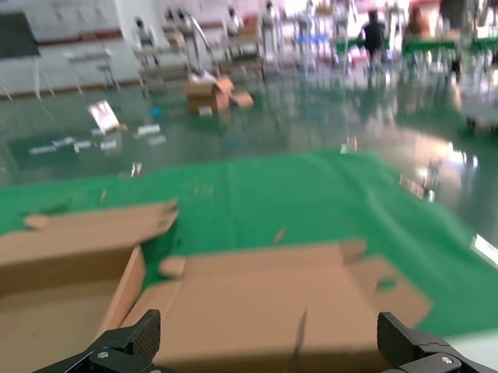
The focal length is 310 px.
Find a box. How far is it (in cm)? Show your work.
Location: (296, 308)
Opposite edges: (131, 309), (428, 305)
Span in the image = √((428 - 131)² + (309 - 305)²) = 297 px
True span ≈ 32.8 cm
Depth = focal length · true span / span in the image = 310 · 32.8 / 297 = 34.2 cm
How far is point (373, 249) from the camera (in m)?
0.464
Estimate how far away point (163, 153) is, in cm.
312.5
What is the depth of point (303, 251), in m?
0.470
